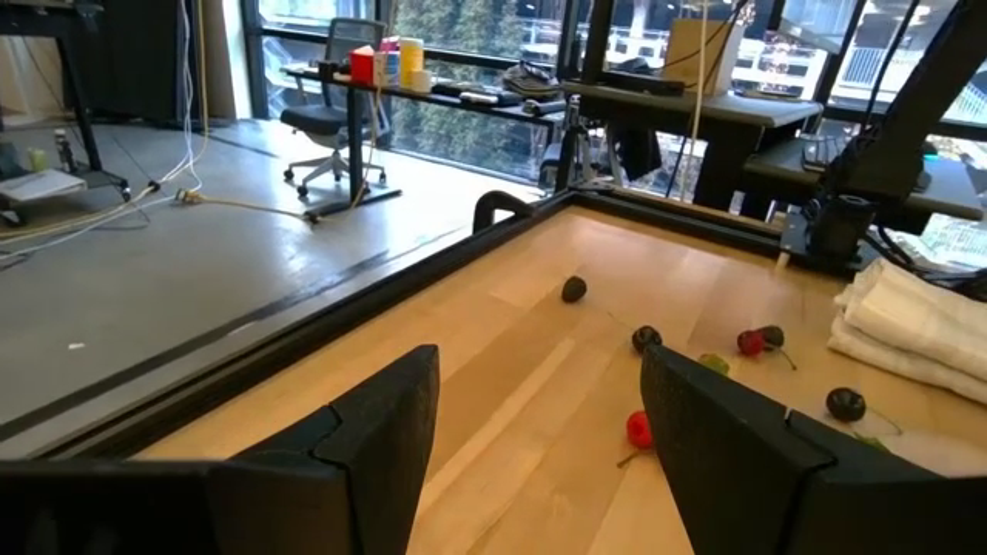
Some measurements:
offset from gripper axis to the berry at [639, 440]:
right by 8.0 centimetres; down by 15.0 centimetres
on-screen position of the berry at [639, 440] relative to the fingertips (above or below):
below
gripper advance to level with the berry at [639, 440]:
17.1 centimetres
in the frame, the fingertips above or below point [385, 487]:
above
